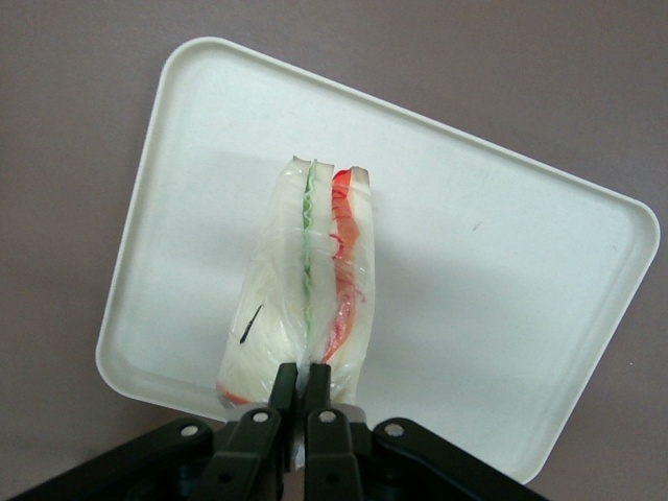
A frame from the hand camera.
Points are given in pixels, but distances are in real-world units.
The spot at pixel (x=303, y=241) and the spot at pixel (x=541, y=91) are 22.1cm apart.
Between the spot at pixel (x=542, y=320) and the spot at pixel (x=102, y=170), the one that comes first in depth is the spot at pixel (x=102, y=170).
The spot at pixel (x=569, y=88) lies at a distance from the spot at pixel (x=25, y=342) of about 44.0cm.
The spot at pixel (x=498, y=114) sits 28.5cm from the camera.
